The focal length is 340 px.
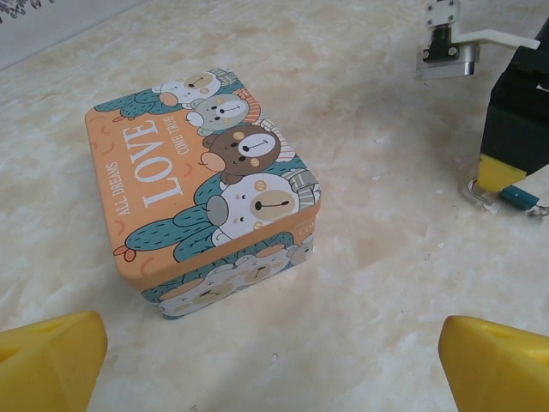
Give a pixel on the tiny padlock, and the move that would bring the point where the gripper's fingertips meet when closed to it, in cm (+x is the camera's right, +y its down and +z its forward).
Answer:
(516, 197), offset (19.8, -4.3, 17.4)

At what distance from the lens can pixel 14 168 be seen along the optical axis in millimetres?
344

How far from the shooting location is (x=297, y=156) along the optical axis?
22.6 cm

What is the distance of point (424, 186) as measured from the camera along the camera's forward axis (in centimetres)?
29.7

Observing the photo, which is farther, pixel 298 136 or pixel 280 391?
pixel 298 136

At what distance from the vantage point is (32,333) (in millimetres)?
77

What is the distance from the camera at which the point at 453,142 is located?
32.8 cm

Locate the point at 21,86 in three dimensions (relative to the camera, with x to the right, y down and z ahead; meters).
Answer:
(-0.323, -0.160, 0.437)

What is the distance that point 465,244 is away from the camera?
10.27 inches

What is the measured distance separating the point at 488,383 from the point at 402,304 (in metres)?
0.170

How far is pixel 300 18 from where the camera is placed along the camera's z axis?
50.5 centimetres

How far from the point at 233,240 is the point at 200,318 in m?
0.080

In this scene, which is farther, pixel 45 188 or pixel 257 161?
pixel 45 188

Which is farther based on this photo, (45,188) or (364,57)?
(364,57)

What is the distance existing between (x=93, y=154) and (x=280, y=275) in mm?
161

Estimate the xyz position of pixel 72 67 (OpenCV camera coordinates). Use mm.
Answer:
(-270, -194, 458)

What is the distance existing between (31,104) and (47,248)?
0.763ft

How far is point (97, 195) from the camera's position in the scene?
31.5cm
